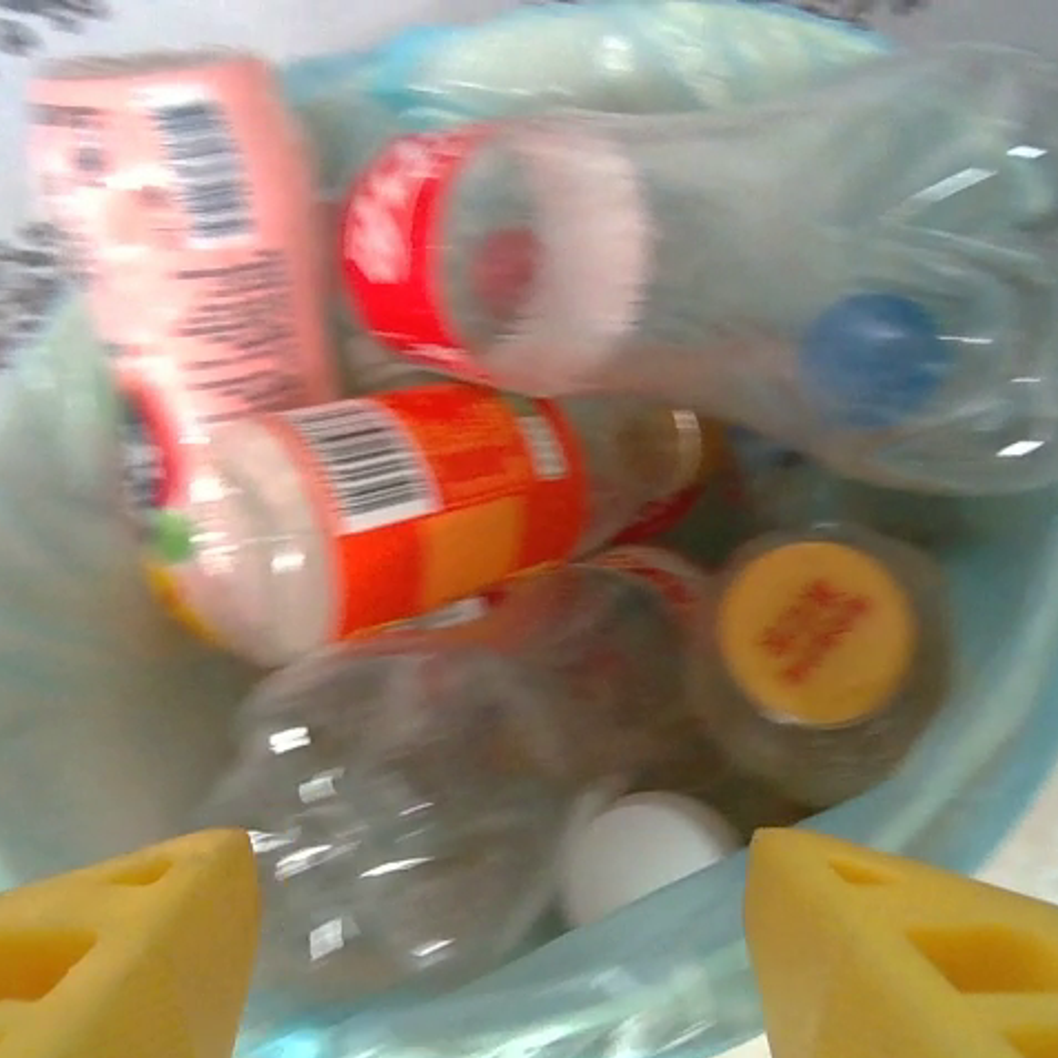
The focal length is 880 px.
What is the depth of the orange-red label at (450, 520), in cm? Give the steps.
Actual size ≈ 5.1 cm
Opposite edges: (411, 390), (473, 593)
Size in pixels = sqrt((473 - 411)^2 + (593 - 390)^2) = 212 px
Depth = focal length * actual size / size in pixels = 880 * 5.1 / 212 = 21.2 cm
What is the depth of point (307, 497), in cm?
19.1
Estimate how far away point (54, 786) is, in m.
0.203
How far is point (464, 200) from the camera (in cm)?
18.7
